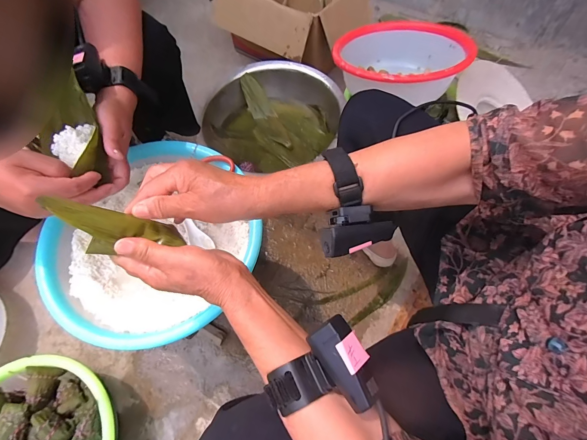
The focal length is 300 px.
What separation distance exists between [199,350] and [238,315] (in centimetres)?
57.4

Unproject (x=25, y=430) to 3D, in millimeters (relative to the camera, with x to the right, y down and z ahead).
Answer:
(-524, 412, 578)

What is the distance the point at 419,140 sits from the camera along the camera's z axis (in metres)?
0.288

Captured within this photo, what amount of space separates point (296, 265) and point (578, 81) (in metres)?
1.068

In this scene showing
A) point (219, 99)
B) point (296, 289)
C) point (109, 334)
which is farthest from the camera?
point (219, 99)

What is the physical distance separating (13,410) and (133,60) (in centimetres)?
70.5

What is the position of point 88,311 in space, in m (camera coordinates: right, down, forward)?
(-0.336, 0.151, 0.490)

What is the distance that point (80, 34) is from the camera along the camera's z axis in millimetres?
491

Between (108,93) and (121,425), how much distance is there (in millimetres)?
724

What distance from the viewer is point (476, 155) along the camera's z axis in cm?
27.1

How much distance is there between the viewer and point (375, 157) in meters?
0.293

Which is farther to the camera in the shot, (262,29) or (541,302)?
(262,29)

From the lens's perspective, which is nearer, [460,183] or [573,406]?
[573,406]

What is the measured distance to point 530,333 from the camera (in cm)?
23.9

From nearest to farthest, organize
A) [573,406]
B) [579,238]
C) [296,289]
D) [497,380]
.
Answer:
[573,406] < [579,238] < [497,380] < [296,289]

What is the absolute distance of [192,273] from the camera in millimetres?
281

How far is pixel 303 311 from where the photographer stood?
0.784 meters

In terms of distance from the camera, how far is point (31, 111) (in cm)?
48.4

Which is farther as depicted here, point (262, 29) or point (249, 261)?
point (262, 29)

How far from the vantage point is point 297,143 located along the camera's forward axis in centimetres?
93.4

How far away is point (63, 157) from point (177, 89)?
35.4 centimetres

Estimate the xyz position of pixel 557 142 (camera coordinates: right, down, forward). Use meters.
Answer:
(0.193, -0.057, 0.221)

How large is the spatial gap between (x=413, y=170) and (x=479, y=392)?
24.4 cm
